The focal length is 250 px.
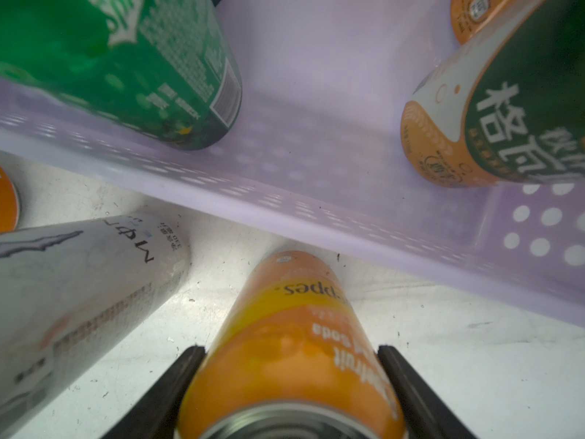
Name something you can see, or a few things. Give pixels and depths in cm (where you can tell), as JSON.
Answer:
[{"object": "bench", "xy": [500, 379], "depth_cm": 17.3}, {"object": "lilac basket", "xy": [329, 217]}, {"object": "orange can", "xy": [291, 341], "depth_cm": 6.6}]

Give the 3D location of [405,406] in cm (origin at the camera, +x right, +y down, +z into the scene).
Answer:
(3.5, 5.4, 7.6)

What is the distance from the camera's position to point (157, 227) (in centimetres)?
14.4

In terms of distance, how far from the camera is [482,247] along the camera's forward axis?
156 millimetres

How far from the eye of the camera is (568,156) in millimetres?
72

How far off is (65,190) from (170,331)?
112 mm

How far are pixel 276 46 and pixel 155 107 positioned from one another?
0.311 feet

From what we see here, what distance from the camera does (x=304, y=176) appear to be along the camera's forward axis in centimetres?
15.8

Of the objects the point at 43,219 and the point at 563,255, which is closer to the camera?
the point at 563,255

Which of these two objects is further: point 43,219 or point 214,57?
point 43,219

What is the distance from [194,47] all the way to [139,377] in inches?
7.80

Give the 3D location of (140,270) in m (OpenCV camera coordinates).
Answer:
(-0.070, 0.022, 0.113)

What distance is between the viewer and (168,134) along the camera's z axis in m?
0.11

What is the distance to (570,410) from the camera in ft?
0.57

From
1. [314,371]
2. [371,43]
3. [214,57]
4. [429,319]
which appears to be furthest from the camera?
[429,319]

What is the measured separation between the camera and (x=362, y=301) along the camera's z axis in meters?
0.17

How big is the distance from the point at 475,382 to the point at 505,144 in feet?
0.55

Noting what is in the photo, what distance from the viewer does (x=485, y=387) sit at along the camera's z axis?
0.17 metres
